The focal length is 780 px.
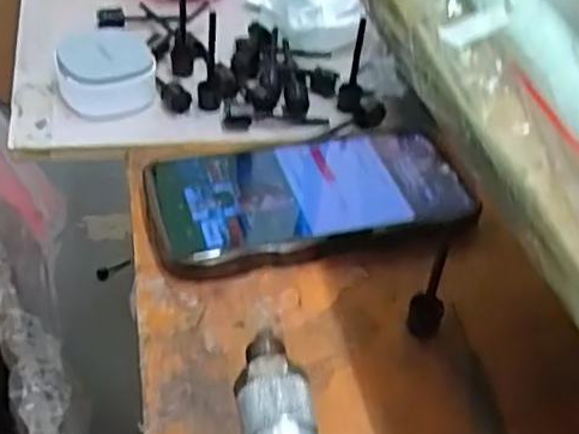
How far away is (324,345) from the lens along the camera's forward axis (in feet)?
1.128

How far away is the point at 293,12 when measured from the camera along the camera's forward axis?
0.490 metres

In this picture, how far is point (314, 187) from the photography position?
1.305 ft

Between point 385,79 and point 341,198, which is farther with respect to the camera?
point 385,79

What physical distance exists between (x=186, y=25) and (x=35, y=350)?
300 millimetres

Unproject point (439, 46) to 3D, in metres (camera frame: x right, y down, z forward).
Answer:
(0.054, -0.061, 0.279)

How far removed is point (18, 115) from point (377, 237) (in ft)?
0.717

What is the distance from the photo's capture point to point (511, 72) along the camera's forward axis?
0.856ft

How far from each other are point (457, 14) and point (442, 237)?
137 mm

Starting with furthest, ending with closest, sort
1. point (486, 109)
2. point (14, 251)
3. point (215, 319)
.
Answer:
1. point (14, 251)
2. point (215, 319)
3. point (486, 109)

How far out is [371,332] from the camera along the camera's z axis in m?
0.345

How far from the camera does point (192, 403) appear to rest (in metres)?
0.324

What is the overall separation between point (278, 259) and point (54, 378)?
0.321m

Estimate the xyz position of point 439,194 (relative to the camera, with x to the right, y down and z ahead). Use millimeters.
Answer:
(79, -12, 412)

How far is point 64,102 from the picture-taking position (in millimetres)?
458

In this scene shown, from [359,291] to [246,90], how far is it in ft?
0.520

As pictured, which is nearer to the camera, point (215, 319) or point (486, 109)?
point (486, 109)

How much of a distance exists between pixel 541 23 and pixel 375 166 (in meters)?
0.155

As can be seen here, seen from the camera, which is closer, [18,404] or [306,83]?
[306,83]

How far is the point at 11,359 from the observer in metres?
0.659

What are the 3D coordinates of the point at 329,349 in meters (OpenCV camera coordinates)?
(0.017, 0.058, 0.342)

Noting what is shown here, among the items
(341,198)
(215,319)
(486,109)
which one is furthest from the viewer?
(341,198)

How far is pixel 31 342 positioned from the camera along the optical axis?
0.647m
